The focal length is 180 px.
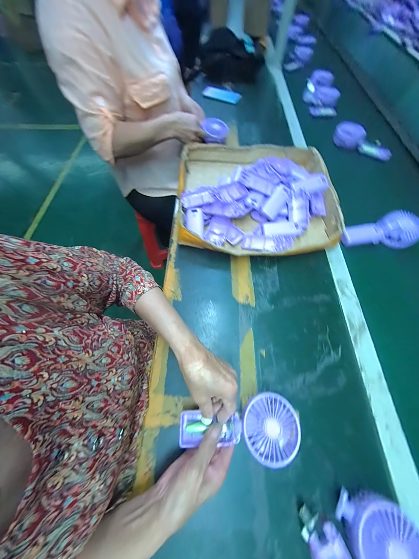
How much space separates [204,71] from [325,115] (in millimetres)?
656

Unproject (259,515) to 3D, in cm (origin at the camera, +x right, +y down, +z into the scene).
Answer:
(7.3, 34.6, 26.5)

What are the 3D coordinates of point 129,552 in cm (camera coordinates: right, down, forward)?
(-9.3, 31.6, 20.9)

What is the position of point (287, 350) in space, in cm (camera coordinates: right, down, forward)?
(15.4, 14.1, 35.9)

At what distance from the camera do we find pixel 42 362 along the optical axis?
170 millimetres

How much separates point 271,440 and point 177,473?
140mm

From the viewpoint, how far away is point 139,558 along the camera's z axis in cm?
20.7

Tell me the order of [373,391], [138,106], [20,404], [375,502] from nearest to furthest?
1. [20,404]
2. [375,502]
3. [373,391]
4. [138,106]

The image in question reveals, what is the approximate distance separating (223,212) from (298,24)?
187.6 centimetres

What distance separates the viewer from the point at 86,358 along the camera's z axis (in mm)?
202

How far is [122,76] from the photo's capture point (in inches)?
18.70

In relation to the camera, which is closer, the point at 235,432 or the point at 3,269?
the point at 3,269

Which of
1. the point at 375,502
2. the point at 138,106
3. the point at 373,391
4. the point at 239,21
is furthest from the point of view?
the point at 239,21

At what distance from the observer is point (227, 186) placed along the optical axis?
459 mm

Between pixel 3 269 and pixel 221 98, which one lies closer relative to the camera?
pixel 3 269

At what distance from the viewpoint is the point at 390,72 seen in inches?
48.86

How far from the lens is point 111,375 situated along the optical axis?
0.232 m

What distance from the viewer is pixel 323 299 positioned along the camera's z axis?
1.336 feet

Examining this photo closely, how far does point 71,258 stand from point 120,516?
1.116ft

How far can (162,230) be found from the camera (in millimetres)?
1010

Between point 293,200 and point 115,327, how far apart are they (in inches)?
19.71

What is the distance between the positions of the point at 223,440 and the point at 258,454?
53mm

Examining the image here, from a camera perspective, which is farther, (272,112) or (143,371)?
(272,112)
